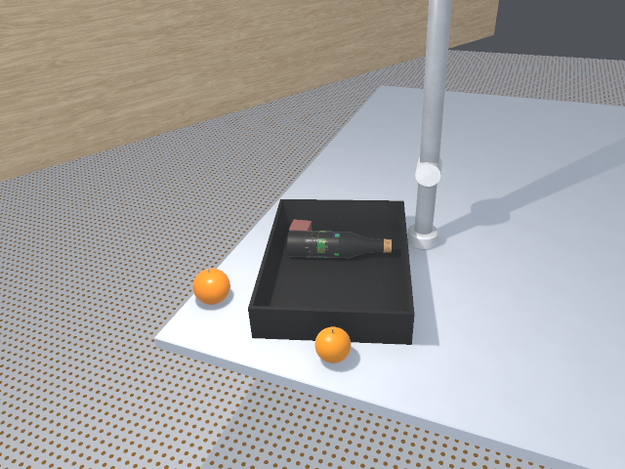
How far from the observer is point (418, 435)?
1.562 m

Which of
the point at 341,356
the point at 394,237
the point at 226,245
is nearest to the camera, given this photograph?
the point at 341,356

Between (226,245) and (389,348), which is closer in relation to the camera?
(389,348)

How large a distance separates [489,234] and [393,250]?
0.808ft

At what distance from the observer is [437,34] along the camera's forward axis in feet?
3.154

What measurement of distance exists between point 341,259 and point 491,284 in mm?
327

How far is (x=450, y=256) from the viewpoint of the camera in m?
1.187

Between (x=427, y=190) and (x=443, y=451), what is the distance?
82.6 centimetres

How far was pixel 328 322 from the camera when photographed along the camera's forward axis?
956 millimetres

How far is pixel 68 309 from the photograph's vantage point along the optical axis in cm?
210.5

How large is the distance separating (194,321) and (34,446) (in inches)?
36.97

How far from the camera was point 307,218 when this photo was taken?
4.267ft

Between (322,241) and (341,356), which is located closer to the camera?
(341,356)

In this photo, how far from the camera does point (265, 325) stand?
0.976m

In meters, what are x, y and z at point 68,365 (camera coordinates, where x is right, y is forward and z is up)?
(-0.861, 1.850, -0.464)

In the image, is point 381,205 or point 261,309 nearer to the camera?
point 261,309

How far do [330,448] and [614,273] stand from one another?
0.909m

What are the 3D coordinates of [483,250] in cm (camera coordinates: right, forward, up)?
(39.3, 120.1, -3.7)

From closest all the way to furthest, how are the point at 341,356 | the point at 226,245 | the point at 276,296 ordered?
the point at 341,356 < the point at 276,296 < the point at 226,245

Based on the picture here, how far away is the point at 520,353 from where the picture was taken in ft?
3.079

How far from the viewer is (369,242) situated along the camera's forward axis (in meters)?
1.165

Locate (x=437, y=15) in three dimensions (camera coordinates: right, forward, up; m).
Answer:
(0.224, 0.944, 0.395)
